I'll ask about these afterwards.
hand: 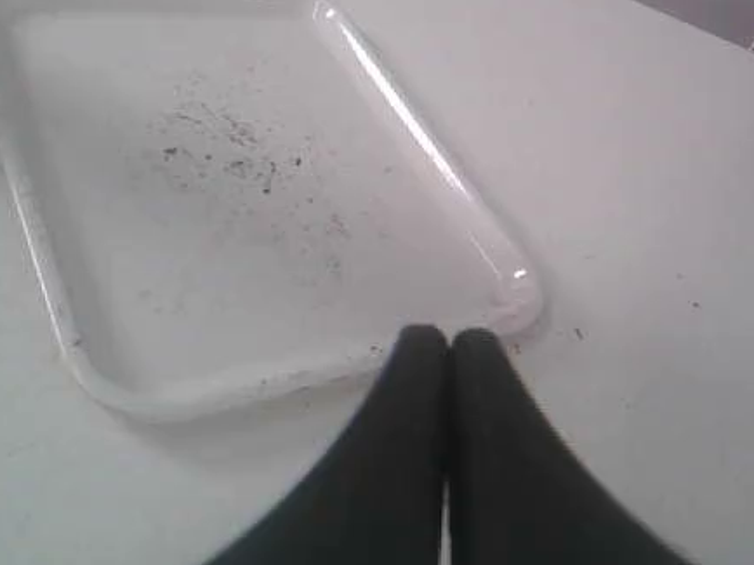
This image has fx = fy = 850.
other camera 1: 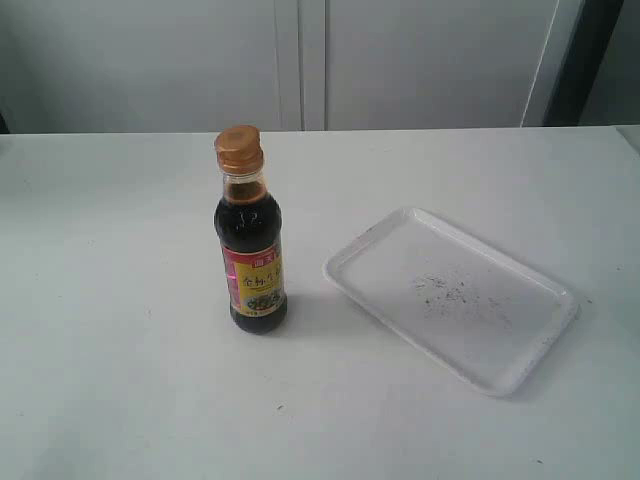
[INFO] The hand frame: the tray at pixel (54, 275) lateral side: left
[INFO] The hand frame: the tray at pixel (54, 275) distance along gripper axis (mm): 169
